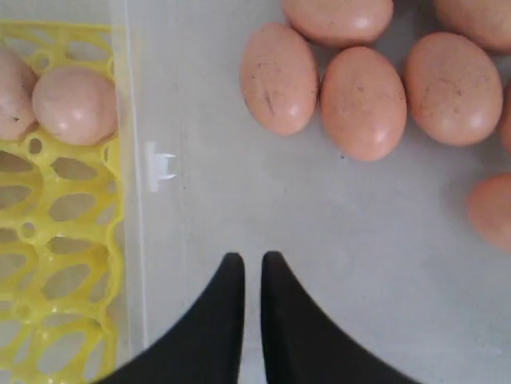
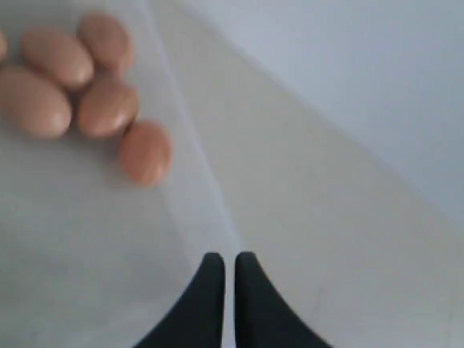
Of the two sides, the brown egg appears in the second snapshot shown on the left.
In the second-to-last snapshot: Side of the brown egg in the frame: right.
